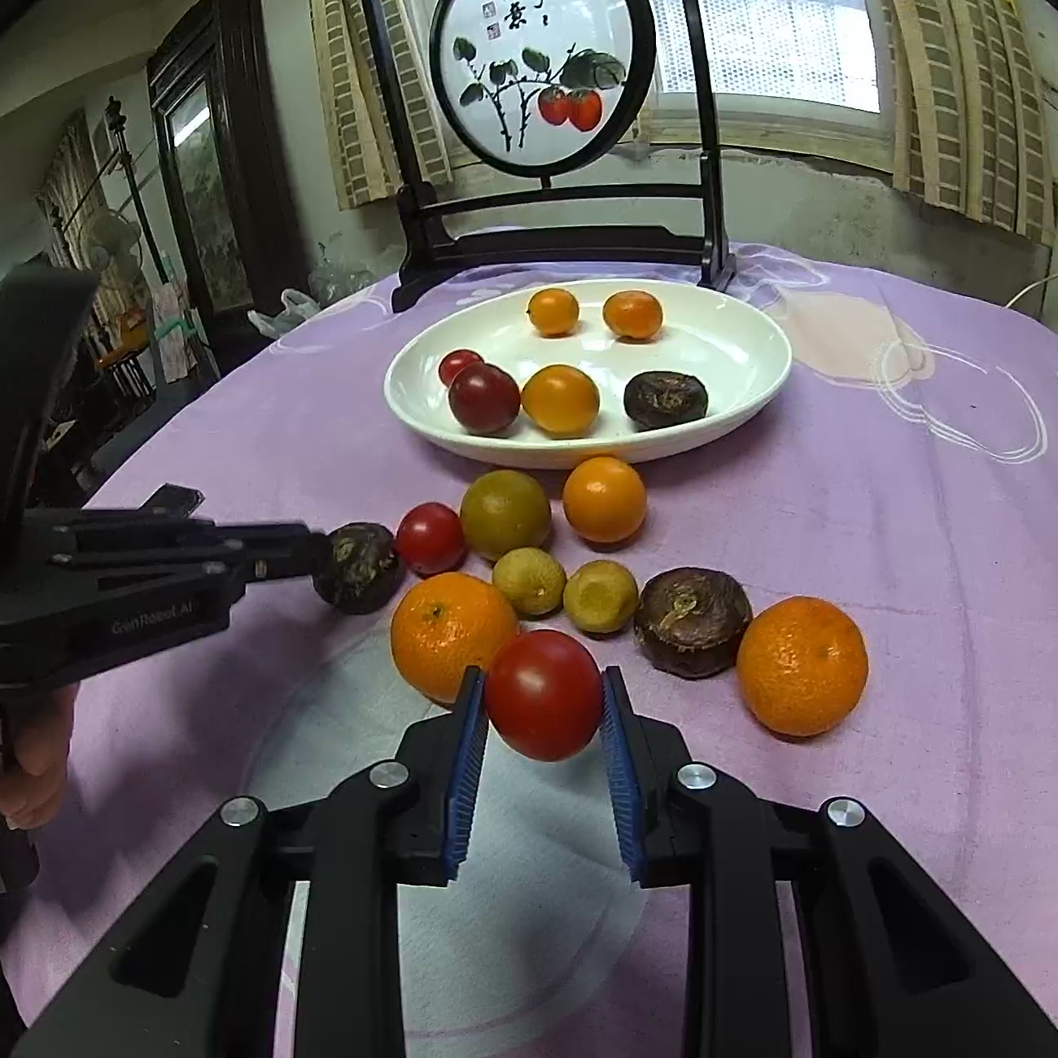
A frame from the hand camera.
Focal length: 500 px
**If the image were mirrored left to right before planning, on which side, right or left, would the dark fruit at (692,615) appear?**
left

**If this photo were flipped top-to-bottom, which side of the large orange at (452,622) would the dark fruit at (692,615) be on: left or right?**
right

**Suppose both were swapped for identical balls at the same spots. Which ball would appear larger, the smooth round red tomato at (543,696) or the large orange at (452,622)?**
the smooth round red tomato

